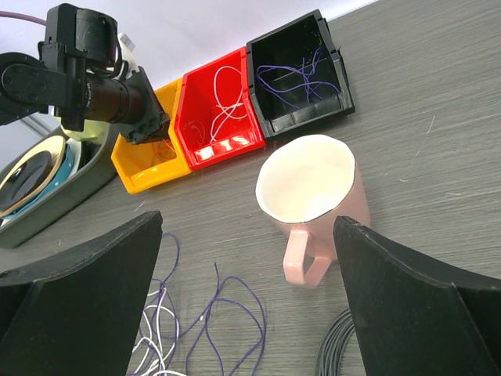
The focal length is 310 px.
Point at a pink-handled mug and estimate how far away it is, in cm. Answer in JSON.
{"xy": [308, 184], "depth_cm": 28.6}
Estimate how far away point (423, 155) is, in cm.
33.1
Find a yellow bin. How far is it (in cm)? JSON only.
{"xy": [139, 176], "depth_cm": 47.7}
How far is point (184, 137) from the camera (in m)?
0.442
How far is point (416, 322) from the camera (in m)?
0.076
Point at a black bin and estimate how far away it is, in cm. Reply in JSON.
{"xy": [291, 46], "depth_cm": 48.0}
